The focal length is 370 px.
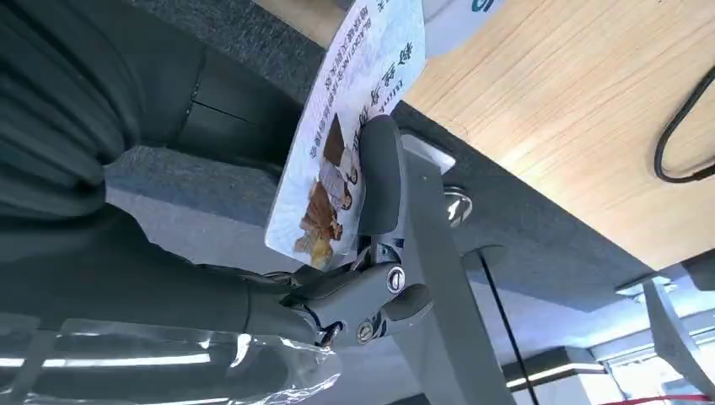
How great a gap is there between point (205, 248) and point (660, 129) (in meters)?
1.746

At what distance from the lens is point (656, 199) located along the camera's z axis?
1.006 feet

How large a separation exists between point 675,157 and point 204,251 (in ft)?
5.772

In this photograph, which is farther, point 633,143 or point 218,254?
point 218,254

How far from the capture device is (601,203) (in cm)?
29.4

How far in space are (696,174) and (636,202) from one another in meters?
0.043

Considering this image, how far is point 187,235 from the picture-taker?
5.272 ft

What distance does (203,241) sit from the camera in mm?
1663

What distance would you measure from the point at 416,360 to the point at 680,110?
2.975 ft

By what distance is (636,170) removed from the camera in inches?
10.55

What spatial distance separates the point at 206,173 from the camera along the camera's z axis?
52.87 inches

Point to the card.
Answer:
(346, 143)

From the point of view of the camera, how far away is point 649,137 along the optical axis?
24.0 centimetres

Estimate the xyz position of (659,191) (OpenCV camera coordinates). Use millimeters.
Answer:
(248, -12, 297)

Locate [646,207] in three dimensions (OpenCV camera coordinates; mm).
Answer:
(250, 2, 314)

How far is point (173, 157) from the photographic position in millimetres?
1251
